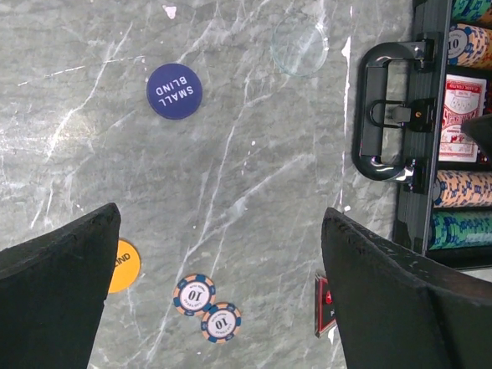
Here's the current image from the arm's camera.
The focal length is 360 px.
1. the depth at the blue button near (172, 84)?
The distance from the camera to the blue button near (172, 84) comes out to 12.3in.
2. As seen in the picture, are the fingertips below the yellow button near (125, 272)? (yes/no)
No.
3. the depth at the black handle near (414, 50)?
The distance from the camera to the black handle near (414, 50) comes out to 13.6in.
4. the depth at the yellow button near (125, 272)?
The distance from the camera to the yellow button near (125, 272) comes out to 12.5in.
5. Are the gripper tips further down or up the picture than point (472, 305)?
The gripper tips are further up in the picture.
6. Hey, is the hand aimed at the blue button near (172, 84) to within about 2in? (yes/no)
No.
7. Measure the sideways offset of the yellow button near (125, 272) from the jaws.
Seen from the wrist camera, the yellow button near (125, 272) is offset from the fingertips by 3.6in to the left.
